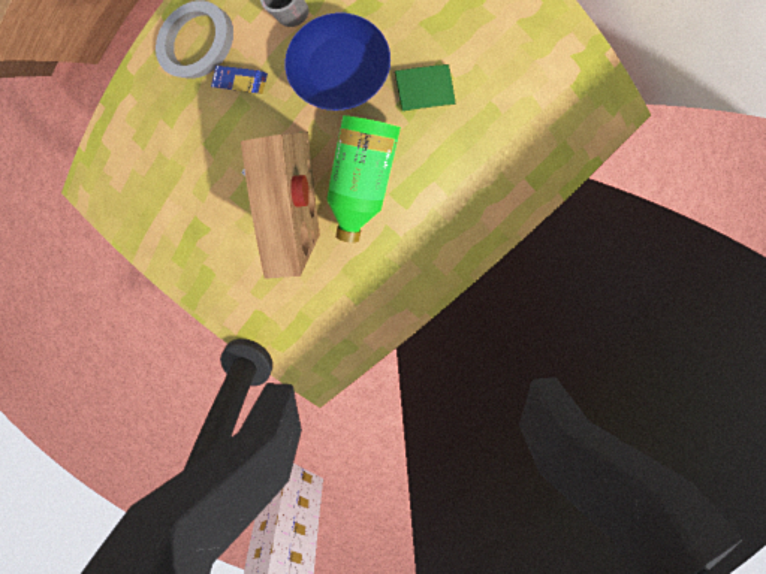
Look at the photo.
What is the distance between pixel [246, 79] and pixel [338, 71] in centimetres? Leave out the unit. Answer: 11.3
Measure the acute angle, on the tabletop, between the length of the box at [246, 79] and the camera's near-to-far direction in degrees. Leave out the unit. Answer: 71
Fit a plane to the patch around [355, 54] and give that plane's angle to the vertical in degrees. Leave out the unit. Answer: 90
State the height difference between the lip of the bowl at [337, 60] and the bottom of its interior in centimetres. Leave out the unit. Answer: 4.2
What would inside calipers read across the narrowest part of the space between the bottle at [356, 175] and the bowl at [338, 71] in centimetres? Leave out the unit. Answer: 0.6
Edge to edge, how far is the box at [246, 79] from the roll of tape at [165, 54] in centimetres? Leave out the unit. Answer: 0.7
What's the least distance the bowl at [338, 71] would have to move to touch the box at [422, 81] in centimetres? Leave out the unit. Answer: 1.6
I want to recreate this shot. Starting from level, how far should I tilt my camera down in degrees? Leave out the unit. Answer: 64
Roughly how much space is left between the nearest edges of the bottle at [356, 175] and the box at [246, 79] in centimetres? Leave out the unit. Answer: 11.2
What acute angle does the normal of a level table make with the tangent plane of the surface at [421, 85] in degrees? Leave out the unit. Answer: 90
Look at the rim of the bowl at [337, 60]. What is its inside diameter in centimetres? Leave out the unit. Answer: 11.4
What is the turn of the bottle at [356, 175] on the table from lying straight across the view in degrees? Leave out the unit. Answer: 77
